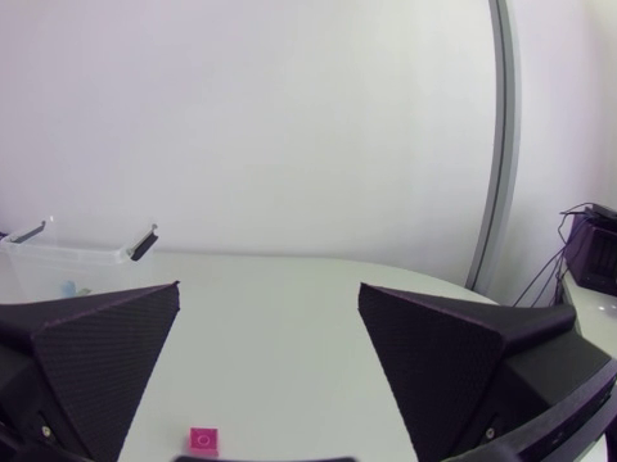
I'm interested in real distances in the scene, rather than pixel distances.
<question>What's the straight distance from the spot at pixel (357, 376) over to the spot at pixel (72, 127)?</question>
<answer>37.2 inches</answer>
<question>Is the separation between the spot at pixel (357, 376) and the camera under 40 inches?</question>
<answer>Yes</answer>
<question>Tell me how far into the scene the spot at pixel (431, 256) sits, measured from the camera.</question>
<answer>That's 35.3 inches.</answer>
